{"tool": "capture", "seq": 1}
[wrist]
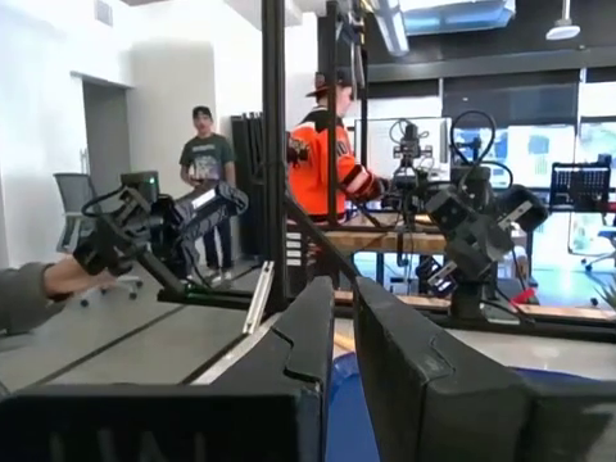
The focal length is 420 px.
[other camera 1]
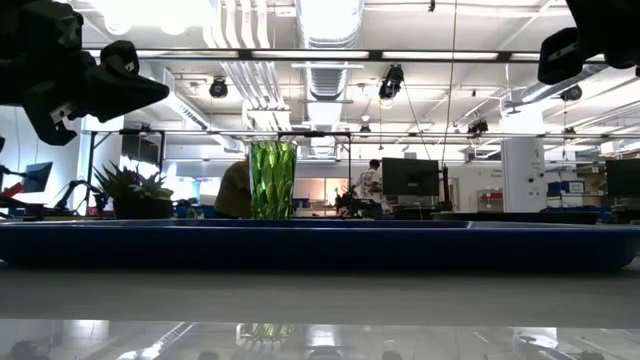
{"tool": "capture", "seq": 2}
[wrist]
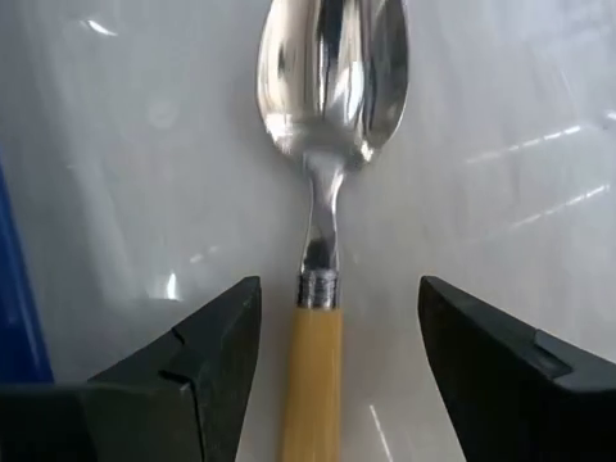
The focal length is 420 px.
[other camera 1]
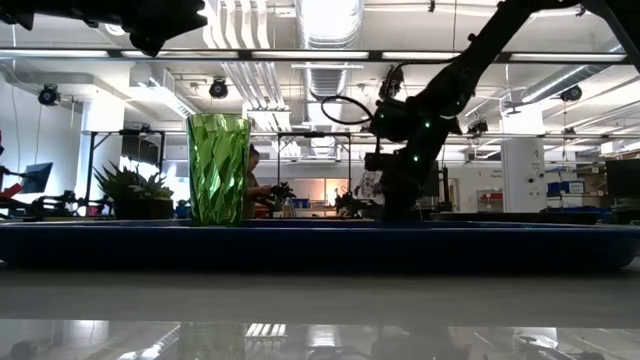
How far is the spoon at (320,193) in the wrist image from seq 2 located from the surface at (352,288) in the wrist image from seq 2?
0.1 feet
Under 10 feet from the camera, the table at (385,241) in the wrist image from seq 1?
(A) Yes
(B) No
A
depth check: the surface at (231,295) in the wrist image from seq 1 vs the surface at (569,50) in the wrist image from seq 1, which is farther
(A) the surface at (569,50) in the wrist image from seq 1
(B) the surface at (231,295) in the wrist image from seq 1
A
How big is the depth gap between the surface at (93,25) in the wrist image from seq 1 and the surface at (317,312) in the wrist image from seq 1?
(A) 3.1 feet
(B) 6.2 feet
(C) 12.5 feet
C
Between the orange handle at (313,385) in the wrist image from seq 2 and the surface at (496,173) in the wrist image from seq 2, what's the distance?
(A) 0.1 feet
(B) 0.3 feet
B
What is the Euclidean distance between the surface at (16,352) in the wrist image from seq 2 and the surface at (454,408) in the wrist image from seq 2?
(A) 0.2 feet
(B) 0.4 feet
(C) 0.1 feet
B
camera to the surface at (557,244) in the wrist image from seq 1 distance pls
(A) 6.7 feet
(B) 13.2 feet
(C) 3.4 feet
B
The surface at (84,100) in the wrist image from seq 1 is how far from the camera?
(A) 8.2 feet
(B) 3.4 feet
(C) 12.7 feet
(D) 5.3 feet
C
